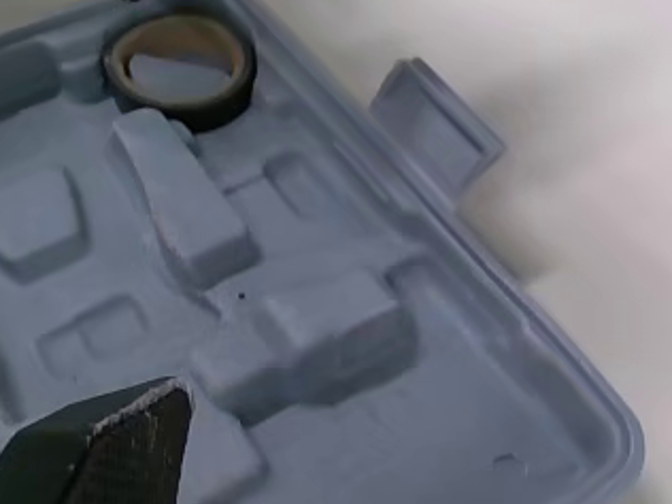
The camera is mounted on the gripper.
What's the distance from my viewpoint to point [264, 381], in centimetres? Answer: 19.1 centimeters
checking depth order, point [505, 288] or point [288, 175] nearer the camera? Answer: point [505, 288]
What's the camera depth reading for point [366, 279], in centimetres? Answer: 20.6 centimeters
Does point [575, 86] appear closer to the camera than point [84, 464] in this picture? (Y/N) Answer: N
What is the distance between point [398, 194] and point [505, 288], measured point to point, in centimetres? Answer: 3.9 centimeters
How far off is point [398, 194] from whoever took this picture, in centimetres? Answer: 22.0 centimeters
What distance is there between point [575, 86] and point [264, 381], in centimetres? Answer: 15.0 centimeters
